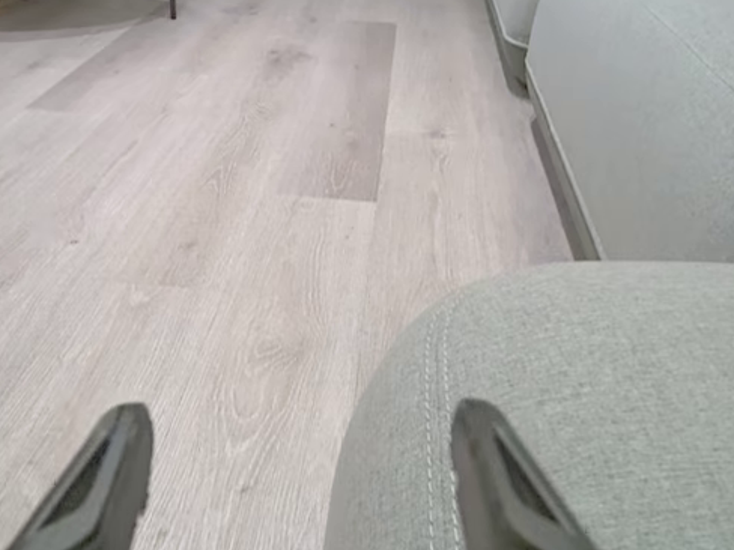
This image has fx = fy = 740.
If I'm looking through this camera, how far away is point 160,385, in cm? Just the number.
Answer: 78.9
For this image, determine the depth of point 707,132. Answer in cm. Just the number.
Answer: 66.9
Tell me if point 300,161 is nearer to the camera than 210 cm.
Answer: Yes.
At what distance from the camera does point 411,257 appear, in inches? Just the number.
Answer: 41.8
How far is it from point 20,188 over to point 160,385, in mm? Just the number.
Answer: 570
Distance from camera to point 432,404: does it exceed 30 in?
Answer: No.
